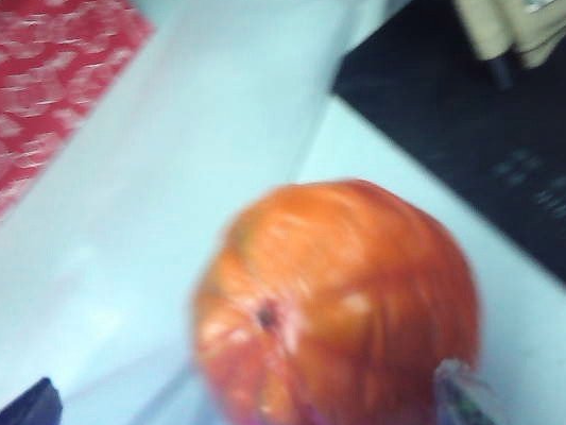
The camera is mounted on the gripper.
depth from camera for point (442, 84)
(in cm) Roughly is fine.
about 20 centimetres

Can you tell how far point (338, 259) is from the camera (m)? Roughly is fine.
about 0.11 metres

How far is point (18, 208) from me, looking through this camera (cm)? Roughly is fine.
about 28 centimetres

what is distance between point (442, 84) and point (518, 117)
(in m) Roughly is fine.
about 0.04 metres

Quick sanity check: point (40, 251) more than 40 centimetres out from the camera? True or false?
false

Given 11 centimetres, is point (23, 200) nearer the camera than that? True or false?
false

